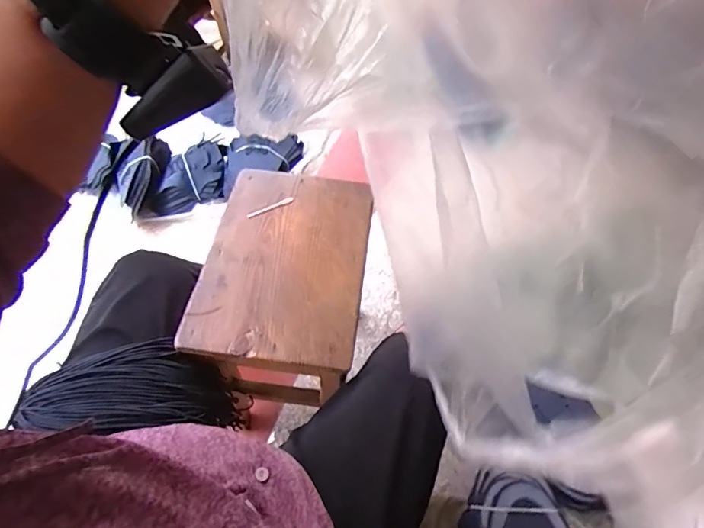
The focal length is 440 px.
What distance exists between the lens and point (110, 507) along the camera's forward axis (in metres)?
0.230

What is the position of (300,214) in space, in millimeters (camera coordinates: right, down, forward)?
(-80, -76, 691)

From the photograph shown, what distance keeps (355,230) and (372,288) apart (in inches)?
16.78

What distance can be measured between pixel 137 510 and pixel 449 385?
0.303m

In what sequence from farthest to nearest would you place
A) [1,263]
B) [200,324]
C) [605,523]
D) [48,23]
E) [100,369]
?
[605,523] → [200,324] → [100,369] → [1,263] → [48,23]

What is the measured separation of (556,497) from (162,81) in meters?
0.920

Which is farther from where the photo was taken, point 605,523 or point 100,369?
point 605,523

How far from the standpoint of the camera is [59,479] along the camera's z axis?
21.6 centimetres

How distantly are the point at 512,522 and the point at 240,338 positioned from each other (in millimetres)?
580

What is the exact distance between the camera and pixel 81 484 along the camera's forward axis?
22.4cm

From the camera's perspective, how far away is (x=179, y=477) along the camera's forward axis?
29.9 cm

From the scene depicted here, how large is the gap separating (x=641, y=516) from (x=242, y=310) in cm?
47.4

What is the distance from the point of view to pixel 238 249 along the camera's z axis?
25.44 inches

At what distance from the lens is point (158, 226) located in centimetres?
129.7

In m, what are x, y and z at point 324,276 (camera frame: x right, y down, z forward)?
(-0.039, 0.018, 0.631)

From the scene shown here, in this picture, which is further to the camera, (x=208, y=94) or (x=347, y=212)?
(x=347, y=212)

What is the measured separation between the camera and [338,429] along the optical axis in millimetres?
525

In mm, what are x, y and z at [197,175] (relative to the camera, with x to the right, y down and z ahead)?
(-461, -265, 1326)

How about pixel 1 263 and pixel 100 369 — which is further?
pixel 100 369

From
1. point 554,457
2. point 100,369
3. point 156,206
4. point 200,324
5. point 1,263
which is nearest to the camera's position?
point 1,263

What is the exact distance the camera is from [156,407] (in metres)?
0.529

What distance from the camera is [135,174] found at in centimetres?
128.0
